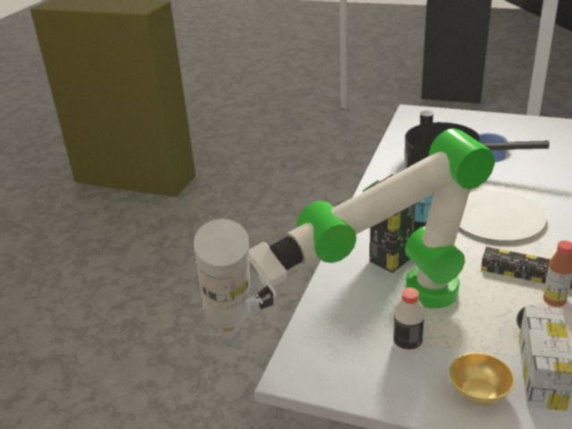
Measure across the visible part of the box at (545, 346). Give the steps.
Actual span ≈ 18.1 cm
Endpoints: (545, 307), (545, 408)
Apparent span = 408 - 307 = 101 px
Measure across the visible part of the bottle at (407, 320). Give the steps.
Actual span ≈ 5.2 cm
Endpoints: (394, 320), (423, 322)
Apparent span = sqrt((423 - 394)^2 + (322 - 320)^2) = 29 px
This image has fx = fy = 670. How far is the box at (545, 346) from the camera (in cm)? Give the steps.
Distance from the camera = focal length * actual span / apparent span = 670 * 18.1 / 101 = 120.1 cm
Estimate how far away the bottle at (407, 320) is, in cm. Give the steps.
Distance from the camera = focal length * actual span / apparent span = 670 * 5.2 / 29 = 120.1 cm
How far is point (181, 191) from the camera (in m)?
3.246
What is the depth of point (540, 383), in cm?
111.3
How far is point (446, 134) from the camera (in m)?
1.267
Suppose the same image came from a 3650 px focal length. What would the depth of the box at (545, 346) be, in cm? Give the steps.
Distance from the camera = focal length * actual span / apparent span = 3650 * 18.1 / 101 = 654.1 cm
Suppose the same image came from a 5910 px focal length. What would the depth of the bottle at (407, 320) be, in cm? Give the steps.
Distance from the camera = focal length * actual span / apparent span = 5910 * 5.2 / 29 = 1059.7 cm
